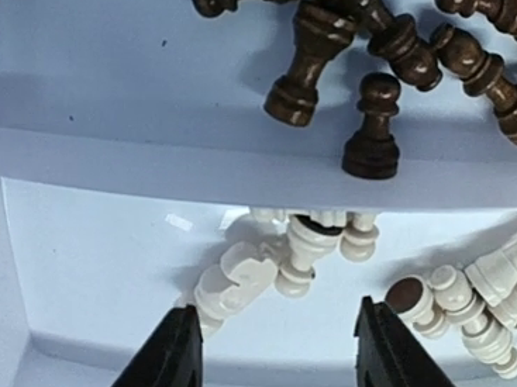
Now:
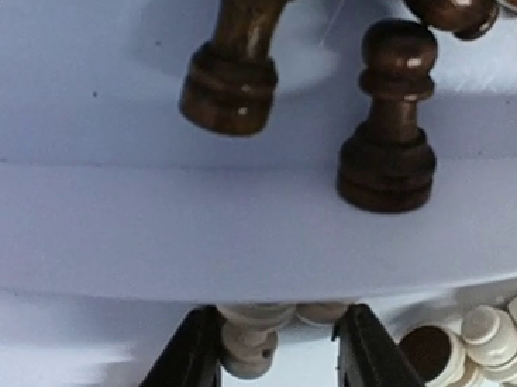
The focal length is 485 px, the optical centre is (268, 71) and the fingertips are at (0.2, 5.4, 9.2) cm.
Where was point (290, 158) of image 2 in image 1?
[317, 147]
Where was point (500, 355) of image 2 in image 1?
[457, 301]
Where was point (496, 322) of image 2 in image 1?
[453, 275]
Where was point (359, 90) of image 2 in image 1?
[357, 109]
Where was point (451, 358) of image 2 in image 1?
[422, 298]
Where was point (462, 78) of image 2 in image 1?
[432, 109]
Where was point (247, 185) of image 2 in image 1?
[292, 158]
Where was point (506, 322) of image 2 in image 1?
[461, 277]
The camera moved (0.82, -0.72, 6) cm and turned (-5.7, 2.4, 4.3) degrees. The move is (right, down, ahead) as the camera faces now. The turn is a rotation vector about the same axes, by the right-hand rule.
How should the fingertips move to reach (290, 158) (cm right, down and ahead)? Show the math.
Match in image 1: (317, 147)
Lens distortion: small
With the camera's turn undone = (317, 147) rotated by (5.7, -2.4, -4.3) degrees = (300, 95)
Disparity in y = 95 - 158 = -63 px
Pixels from centre = 95 - 71 = 24 px
Depth = (focal length × move down - pixels from centre × move ahead) / disparity = (485 × (-0.72) - 24 × 6) / (-63) = (-349.2 - 144) / (-63) = -493.2 / (-63) = 7.8 cm
Right of the camera = (x - centre x) × depth / focal length = (290 - 268) × 7.8 / 485 = 0.4 cm
Down from the camera = (y - centre y) × depth / focal length = (158 - 71) × 7.8 / 485 = 1.4 cm
From the fingertips = (right, down, depth) - fingertips = (0.4, 1.4, 7.8) - (0.2, 5.4, 9.2) = (0.2, -4.0, -1.4) cm
Would the fingertips close on that exact spot? no
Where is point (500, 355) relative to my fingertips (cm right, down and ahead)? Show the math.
Match in image 1: (457, 301)
Lens distortion: too large to triangulate
Estimated depth ≈ 8.7 cm
Right of the camera ≈ 5.2 cm
Down from the camera ≈ 6.4 cm
From the fingertips = (right, down, depth) - fingertips = (5.2, 6.4, 8.7) - (0.2, 5.4, 9.2) = (5.0, 1.0, -0.5) cm
Would the fingertips close on that exact spot? maybe
